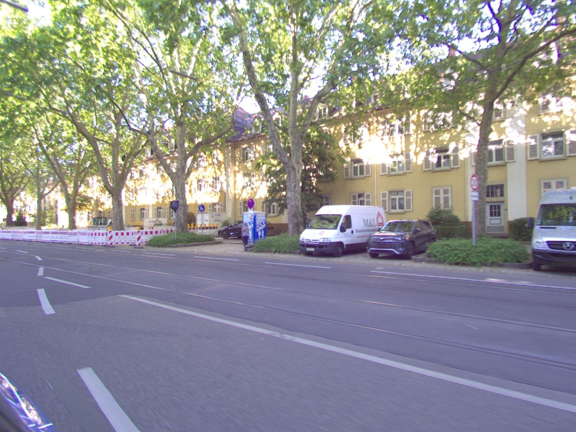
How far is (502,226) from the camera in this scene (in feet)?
76.8

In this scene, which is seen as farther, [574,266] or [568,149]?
[568,149]

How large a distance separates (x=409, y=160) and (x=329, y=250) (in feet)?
49.2

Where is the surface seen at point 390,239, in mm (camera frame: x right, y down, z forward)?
(4157, 908, 14434)

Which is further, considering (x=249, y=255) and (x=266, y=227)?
(x=266, y=227)

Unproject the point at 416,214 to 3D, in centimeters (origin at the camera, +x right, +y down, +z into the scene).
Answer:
(975, -9, 2711)

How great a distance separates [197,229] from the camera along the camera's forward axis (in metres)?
34.7

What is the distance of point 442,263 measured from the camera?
12894 millimetres

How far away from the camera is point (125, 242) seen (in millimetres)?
30721

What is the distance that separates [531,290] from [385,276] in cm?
352

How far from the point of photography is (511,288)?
8.02m

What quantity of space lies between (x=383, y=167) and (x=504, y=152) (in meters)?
8.65

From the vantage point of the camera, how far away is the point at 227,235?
31649 mm

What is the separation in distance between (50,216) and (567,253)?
89997 mm

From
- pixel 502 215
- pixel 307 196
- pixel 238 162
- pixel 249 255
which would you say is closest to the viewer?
pixel 249 255

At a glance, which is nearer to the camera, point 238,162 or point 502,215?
point 502,215

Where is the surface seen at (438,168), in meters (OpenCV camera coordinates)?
(11.11, -3.38, 26.25)

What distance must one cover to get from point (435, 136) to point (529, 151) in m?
6.15

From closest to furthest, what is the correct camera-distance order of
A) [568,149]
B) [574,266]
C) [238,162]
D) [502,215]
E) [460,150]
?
[574,266]
[568,149]
[502,215]
[460,150]
[238,162]

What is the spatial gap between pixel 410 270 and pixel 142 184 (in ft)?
159

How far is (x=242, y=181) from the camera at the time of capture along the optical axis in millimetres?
39799

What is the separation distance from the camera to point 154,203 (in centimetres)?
5080

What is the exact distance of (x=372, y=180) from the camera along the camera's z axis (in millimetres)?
29527
